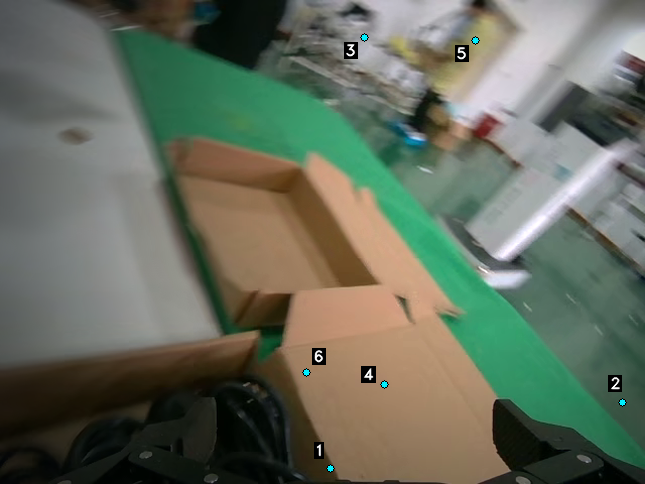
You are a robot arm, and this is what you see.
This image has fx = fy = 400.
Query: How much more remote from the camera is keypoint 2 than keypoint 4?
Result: 7.6 feet.
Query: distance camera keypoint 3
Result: 16.3 feet.
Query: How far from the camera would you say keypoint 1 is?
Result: 0.9 feet.
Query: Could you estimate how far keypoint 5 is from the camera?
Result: 18.3 feet.
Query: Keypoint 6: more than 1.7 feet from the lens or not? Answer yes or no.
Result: No.
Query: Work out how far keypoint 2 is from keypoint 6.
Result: 10.7 feet.
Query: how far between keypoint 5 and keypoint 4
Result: 21.0 feet.
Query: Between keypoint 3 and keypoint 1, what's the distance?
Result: 17.9 feet.
